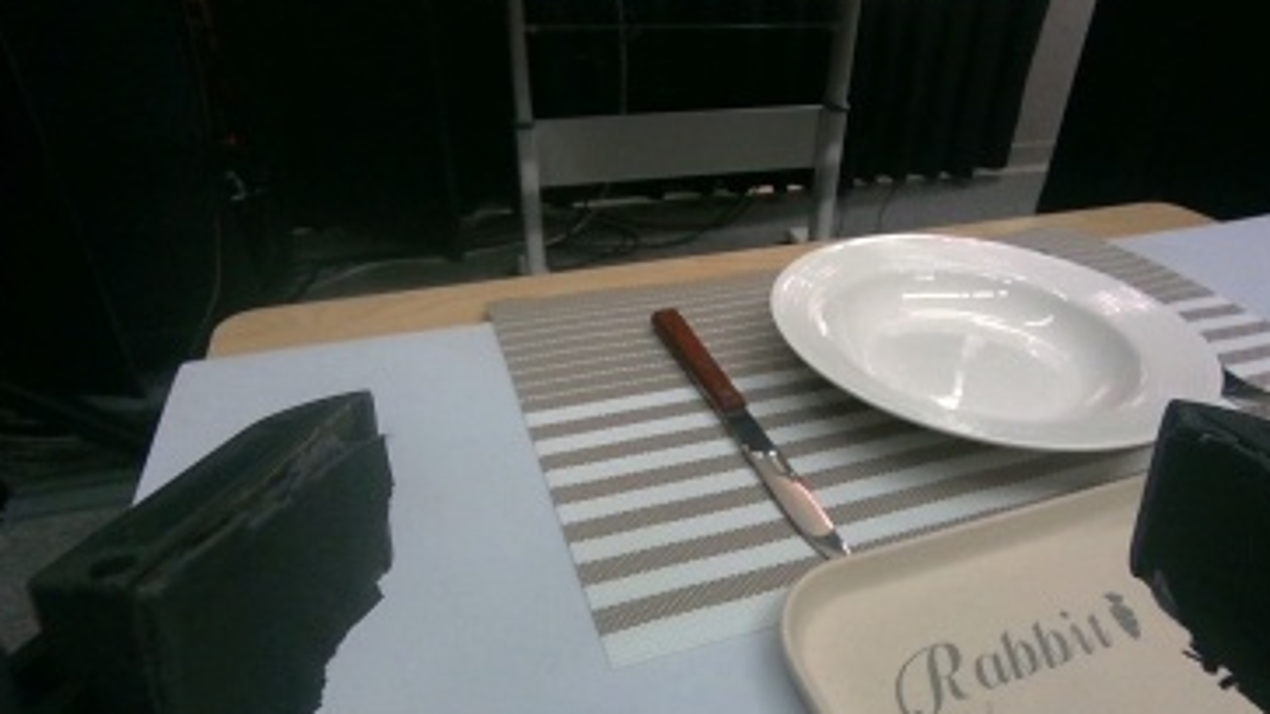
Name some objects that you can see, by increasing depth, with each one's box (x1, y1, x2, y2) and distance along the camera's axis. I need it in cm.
- knife with wooden handle: [651, 308, 850, 560], 31.2 cm
- white plate: [770, 234, 1221, 452], 41.7 cm

